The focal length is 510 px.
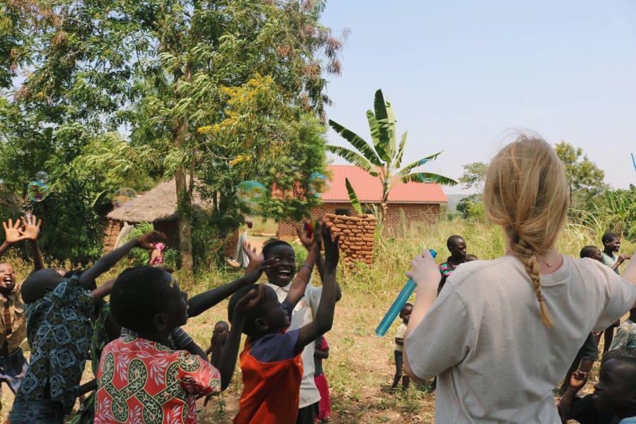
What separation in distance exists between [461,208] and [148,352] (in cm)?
3108

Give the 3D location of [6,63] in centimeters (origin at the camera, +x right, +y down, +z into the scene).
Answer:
(-803, -381, 1319)

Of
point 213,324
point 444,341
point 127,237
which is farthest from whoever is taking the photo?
point 127,237

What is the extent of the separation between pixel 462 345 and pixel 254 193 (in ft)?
18.3

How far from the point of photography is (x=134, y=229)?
1539 cm

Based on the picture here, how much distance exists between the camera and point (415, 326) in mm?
1454

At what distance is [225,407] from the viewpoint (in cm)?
521

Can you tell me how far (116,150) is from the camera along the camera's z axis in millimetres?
11836

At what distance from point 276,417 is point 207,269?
11649 mm

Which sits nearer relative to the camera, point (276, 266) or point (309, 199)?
point (276, 266)

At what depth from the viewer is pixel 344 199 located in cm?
2808

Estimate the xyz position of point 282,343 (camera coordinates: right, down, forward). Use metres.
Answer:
(-0.16, 0.57, 2.23)

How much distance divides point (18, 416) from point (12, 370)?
4.89 ft

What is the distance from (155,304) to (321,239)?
702mm

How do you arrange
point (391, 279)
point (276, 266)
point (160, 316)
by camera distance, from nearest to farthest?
1. point (160, 316)
2. point (276, 266)
3. point (391, 279)

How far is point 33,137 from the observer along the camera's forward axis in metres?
13.1

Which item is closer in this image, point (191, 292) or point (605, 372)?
point (605, 372)

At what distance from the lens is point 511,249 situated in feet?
4.72

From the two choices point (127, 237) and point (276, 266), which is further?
point (127, 237)

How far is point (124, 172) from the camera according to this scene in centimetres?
1173

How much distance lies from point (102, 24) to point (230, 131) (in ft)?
15.0

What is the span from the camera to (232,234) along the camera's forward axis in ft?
46.6

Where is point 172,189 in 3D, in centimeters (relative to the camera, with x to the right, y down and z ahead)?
(-503, -77, 1773)
